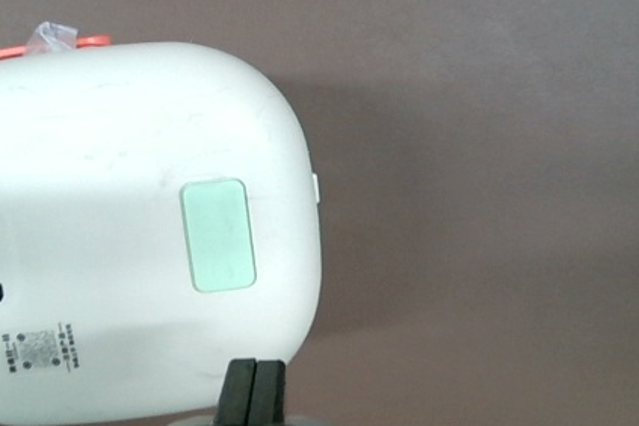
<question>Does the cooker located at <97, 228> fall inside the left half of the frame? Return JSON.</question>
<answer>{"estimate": "yes"}</answer>
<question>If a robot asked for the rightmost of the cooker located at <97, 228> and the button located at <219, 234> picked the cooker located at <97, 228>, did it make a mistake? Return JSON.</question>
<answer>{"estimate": "yes"}</answer>
